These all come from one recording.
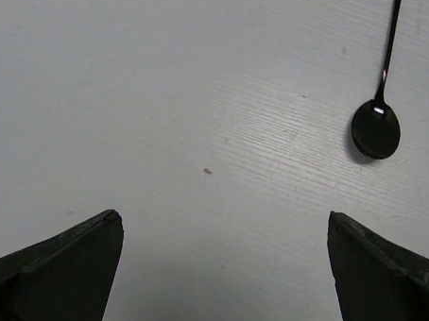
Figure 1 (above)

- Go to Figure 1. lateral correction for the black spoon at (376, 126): right
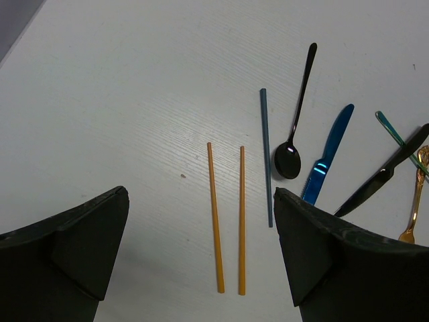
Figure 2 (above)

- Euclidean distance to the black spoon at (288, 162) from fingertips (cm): 22.2
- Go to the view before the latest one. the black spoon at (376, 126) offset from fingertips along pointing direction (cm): 13.4
